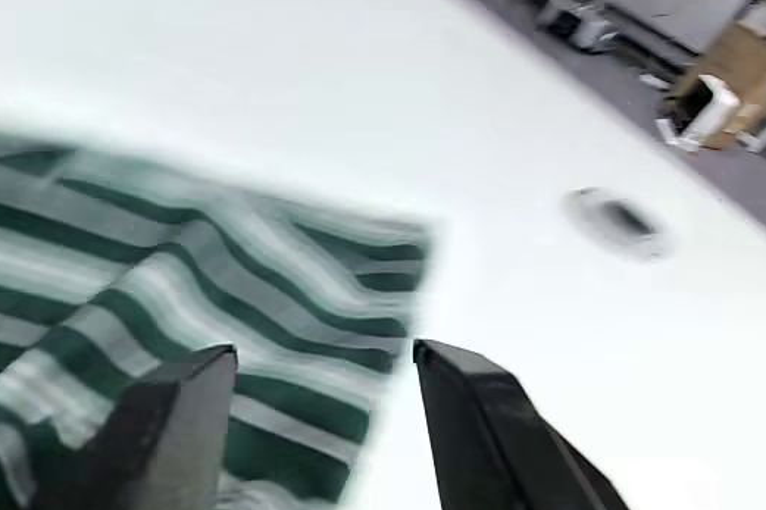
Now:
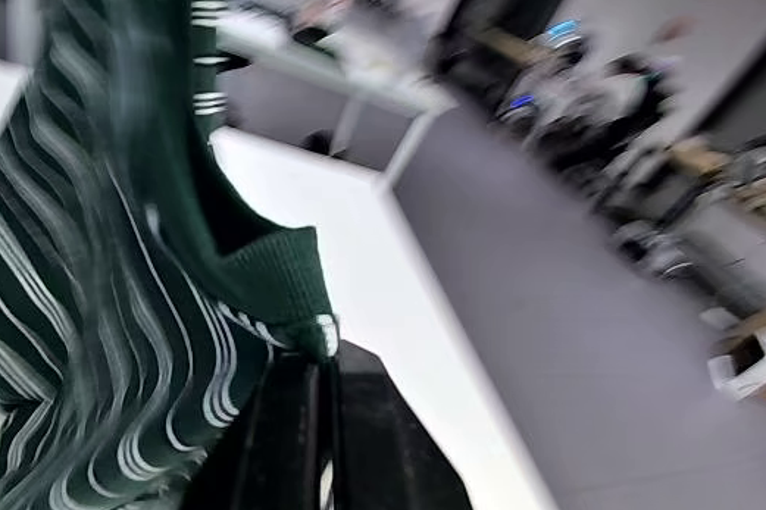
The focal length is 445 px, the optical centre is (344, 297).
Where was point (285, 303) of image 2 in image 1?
moved
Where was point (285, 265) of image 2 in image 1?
moved
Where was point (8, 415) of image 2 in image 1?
out of view
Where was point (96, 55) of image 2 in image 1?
moved
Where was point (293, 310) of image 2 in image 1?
moved
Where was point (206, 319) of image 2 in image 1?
moved
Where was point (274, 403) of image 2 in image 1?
on the gripper
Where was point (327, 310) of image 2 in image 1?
moved
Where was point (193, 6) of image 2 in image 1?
moved
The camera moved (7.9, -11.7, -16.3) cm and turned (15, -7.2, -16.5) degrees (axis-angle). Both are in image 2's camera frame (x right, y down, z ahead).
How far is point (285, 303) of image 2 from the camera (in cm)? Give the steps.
In image 1: it moved, so can't triangulate
Depth by eye ≈ 8.5 cm
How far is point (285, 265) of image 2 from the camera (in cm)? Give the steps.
In image 1: it moved, so can't triangulate
Depth by eye ≈ 8.3 cm
